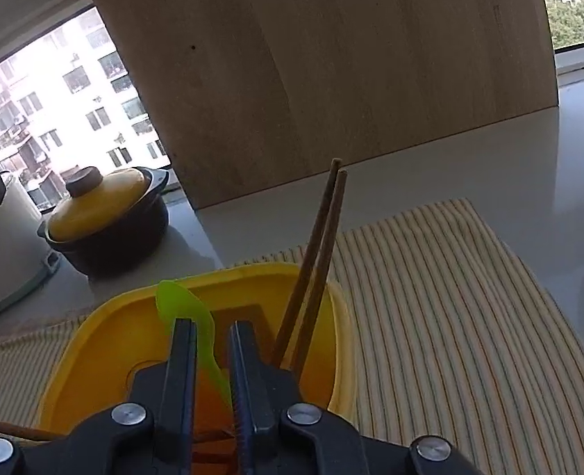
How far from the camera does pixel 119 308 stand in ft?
0.72

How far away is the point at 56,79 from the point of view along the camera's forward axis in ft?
1.83

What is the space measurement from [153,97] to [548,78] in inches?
21.18

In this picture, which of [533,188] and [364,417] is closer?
[364,417]

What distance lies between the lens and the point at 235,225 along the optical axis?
521mm

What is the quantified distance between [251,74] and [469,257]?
317 millimetres

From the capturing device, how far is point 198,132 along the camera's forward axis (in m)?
0.52

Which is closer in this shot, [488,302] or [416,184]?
[488,302]

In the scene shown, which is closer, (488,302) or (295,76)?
(488,302)

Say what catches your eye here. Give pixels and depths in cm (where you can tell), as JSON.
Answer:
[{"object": "striped cloth", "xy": [462, 332], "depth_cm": 30.5}, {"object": "green plastic spoon", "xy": [181, 299]}, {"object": "yellow container", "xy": [268, 284], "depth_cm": 21.5}]

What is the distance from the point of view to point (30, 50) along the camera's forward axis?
0.52 meters

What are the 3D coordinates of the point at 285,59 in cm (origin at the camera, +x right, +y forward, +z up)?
(-0.1, 47.2, 20.7)

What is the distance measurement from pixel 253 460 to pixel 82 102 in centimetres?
65.5

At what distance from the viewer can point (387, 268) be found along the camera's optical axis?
382 mm

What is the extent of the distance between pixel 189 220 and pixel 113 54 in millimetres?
274

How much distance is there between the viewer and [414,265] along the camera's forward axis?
1.230 feet

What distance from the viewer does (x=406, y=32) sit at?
45.8cm

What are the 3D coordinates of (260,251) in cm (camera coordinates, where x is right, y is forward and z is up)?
(-3.5, 46.6, -1.5)
